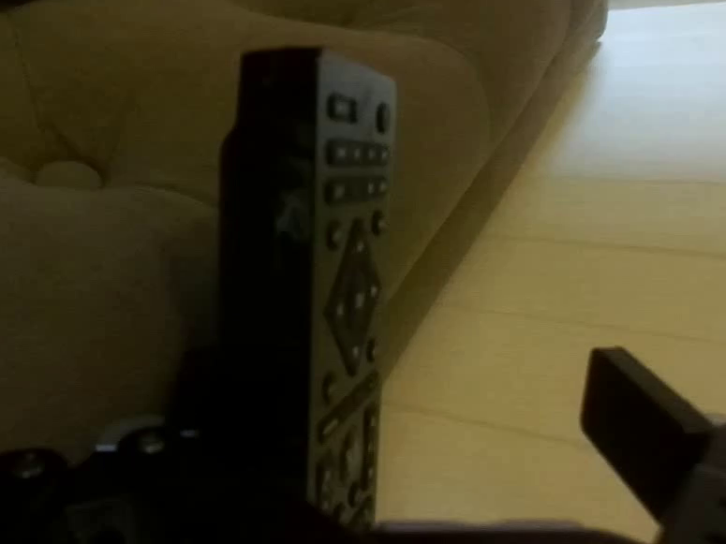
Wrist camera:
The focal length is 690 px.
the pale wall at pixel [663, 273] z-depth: 16 in
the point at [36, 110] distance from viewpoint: 9 in
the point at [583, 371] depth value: 14 in
